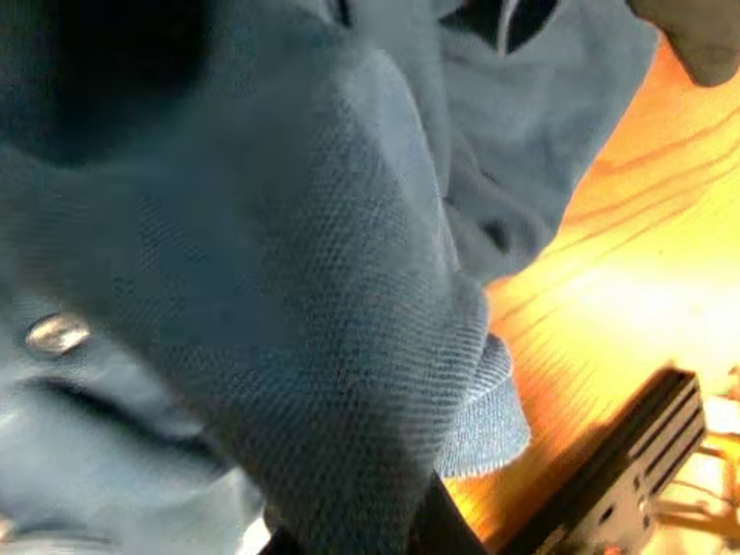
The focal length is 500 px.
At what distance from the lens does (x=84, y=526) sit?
0.601ft

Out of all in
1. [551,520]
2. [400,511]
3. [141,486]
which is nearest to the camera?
[400,511]

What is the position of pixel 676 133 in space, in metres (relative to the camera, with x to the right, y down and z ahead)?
(0.234, -0.110, 0.384)

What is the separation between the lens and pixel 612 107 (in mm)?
310

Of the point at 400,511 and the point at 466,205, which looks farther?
the point at 466,205

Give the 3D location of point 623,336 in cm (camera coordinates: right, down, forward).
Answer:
(18.5, 4.3, 36.6)

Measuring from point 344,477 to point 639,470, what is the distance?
0.34 metres

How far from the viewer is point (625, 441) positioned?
0.36 meters

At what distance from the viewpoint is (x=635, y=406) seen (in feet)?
1.25

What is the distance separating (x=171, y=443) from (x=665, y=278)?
1.215 feet

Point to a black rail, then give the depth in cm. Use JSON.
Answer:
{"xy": [618, 461], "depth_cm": 34.3}

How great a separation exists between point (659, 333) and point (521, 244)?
215 millimetres

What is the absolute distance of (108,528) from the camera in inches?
7.37

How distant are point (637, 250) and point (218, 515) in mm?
327

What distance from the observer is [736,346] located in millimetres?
464

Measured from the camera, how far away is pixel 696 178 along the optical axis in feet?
1.32

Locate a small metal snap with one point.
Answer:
[57, 333]

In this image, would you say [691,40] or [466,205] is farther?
[691,40]

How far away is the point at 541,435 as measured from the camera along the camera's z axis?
1.064 feet
